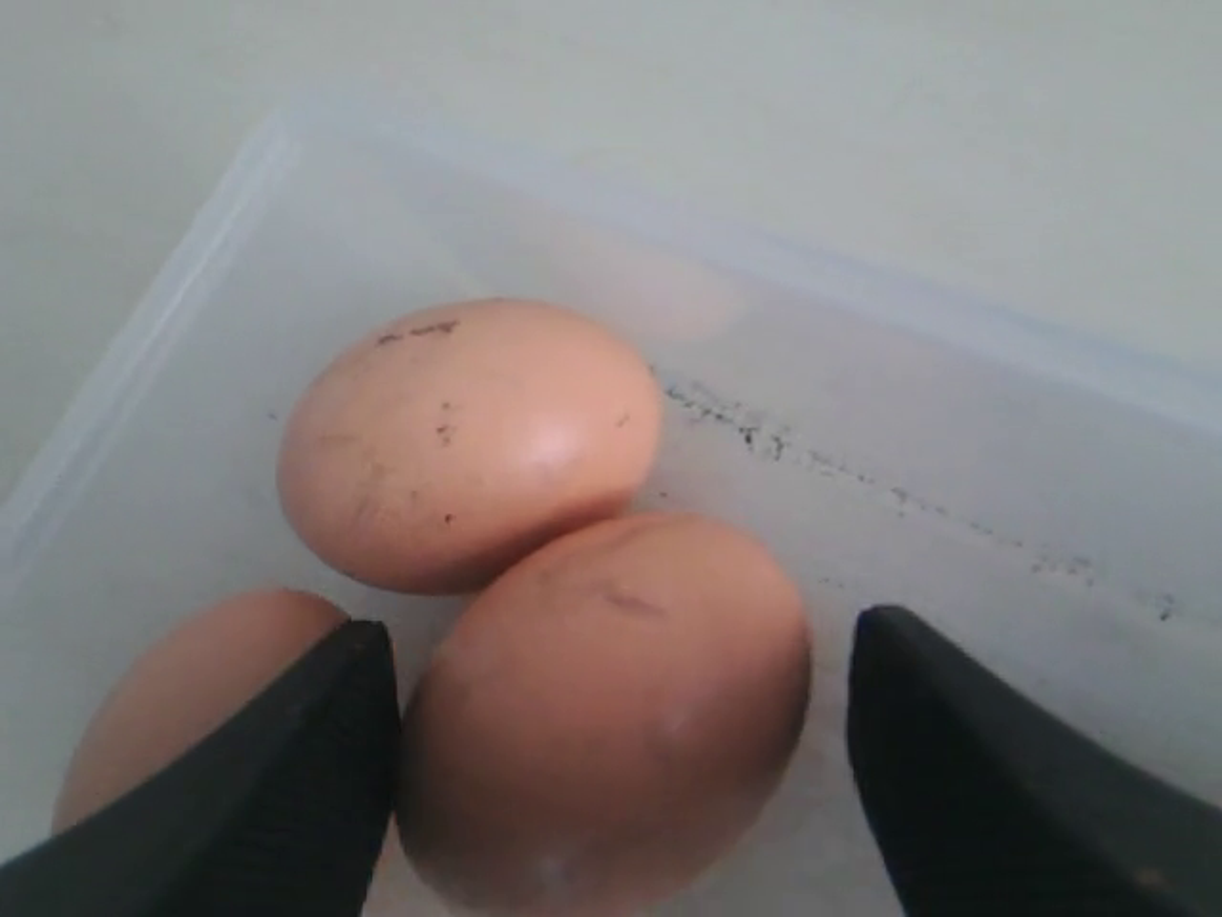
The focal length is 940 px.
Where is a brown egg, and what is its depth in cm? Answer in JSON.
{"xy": [604, 721], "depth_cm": 9.8}
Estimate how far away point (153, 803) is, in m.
0.08
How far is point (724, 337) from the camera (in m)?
0.16
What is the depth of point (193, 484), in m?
0.19
